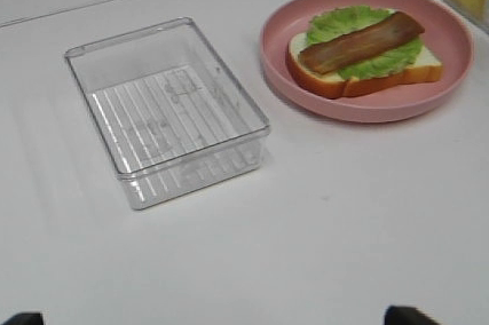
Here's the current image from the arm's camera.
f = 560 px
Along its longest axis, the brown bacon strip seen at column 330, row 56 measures 124 millimeters.
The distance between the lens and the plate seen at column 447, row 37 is 583 millimeters.
